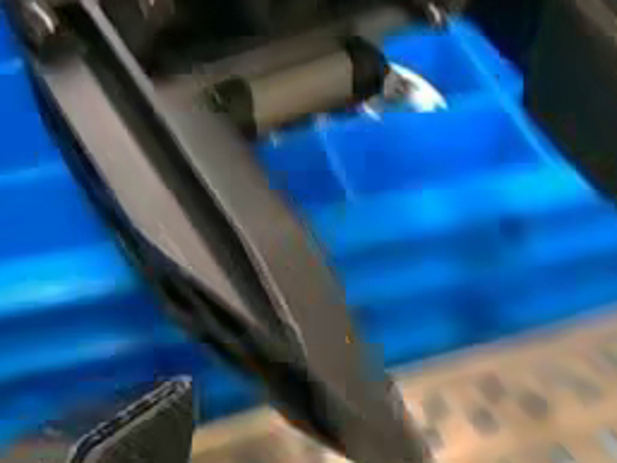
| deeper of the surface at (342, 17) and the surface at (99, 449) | the surface at (342, 17) |
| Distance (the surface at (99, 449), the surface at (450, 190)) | 0.151 metres |
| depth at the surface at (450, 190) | 0.219 metres |
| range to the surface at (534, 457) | 0.226 metres |
